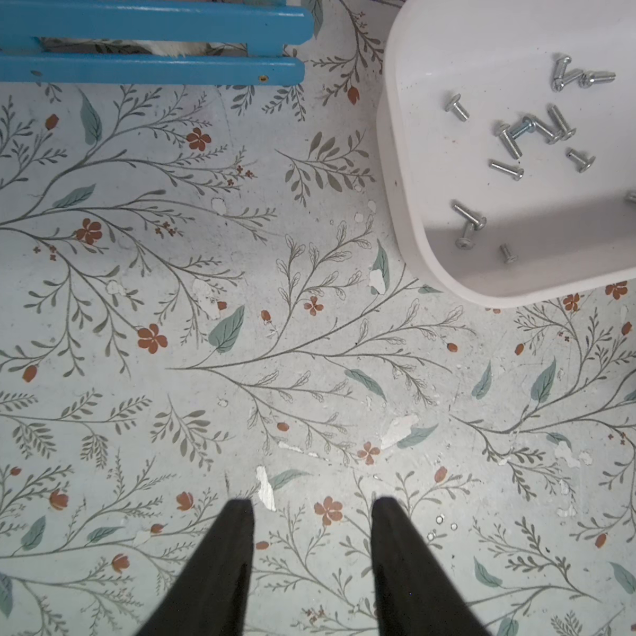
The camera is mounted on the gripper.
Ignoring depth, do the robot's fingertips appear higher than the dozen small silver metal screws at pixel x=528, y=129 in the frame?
no

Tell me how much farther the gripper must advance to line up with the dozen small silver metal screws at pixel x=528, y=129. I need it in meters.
0.21 m

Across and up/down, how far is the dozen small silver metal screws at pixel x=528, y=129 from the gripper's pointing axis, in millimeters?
142 mm to the right; 85 mm up

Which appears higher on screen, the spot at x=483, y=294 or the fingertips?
the spot at x=483, y=294

